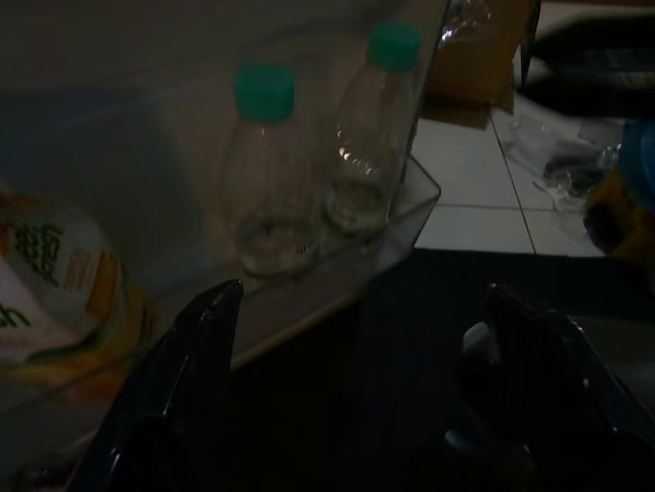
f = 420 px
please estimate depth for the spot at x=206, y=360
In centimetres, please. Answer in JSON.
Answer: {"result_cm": 8.1}
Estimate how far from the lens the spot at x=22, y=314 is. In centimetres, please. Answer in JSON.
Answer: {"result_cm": 15.0}
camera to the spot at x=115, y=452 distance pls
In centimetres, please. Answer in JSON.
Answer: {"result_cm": 6.0}
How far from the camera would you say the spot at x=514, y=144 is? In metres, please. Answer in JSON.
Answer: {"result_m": 0.747}
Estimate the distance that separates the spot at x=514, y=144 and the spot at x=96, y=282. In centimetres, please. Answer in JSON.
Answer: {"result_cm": 73.9}
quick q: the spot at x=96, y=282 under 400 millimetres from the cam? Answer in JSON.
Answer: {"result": true}
